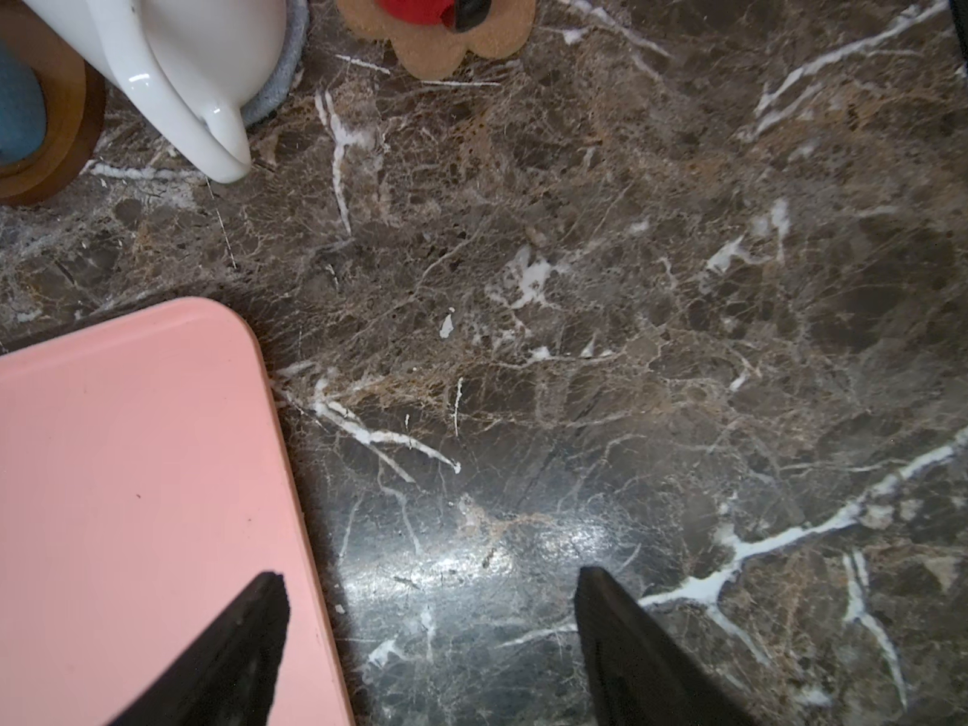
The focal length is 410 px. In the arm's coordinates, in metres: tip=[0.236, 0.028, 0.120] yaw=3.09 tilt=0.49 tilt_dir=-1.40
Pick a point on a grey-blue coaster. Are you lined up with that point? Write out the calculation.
Grey-blue coaster: pixel (273, 92)
Going straight down, the gripper lands at: (455, 468)
Gap right in the image ≈ -0.090 m
Gap up in the image ≈ 0.179 m
Image right, in the arm's axes = (cos(yaw), sin(yaw)) = (cos(3.09), sin(3.09)) = (-0.999, 0.052)
Image up, in the arm's axes = (-sin(yaw), cos(yaw)) = (-0.052, -0.999)
Move = gap right · image right + gap up · image up = -0.090 · (-0.999, 0.052) + 0.179 · (-0.052, -0.999) = (0.081, -0.184) m
New position = tip + move = (0.236, 0.028) + (0.081, -0.184) = (0.317, -0.156) m
Length of the move = √(0.081² + (-0.184)²) = 0.201 m
Lined up (within 0.02 m)? 0.201 ≥ 0.02, so no
